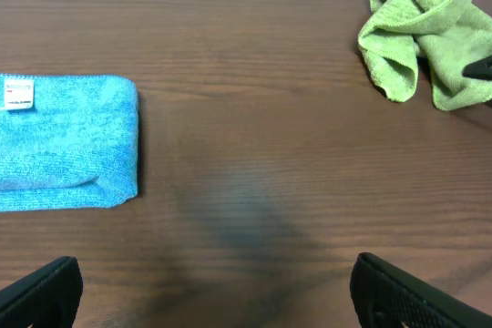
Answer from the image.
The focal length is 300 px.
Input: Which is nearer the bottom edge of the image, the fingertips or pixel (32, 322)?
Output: Pixel (32, 322)
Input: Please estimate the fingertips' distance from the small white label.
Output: 241 mm
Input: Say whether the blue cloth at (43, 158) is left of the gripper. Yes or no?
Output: Yes
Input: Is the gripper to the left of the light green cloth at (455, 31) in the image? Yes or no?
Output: Yes
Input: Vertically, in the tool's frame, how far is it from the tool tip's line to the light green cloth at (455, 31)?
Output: Up by 62 mm
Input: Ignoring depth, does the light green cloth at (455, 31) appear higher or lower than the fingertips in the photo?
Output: Higher
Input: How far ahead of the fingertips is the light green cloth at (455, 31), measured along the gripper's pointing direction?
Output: 269 mm
